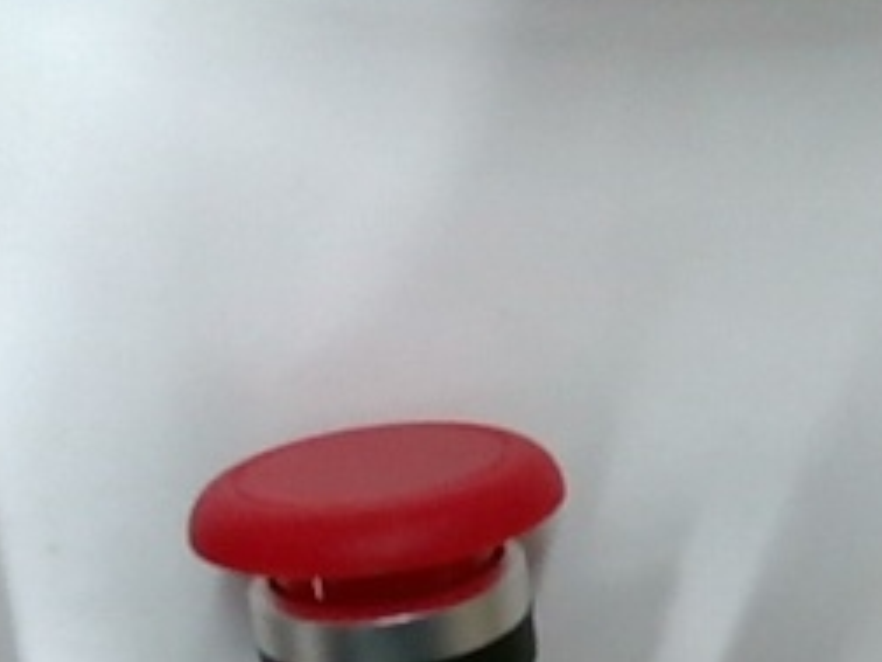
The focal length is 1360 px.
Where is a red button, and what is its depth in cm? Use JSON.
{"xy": [358, 516], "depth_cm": 13.7}
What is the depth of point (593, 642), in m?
0.170
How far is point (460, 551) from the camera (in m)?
0.136
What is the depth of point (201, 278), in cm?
15.2
